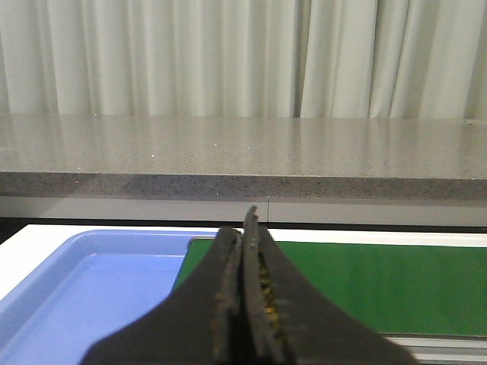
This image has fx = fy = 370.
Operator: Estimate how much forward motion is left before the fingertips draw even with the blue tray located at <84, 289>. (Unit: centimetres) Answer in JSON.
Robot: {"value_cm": 27.0}
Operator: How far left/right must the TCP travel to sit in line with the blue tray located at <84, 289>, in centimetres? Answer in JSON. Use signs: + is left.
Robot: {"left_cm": 18.3}
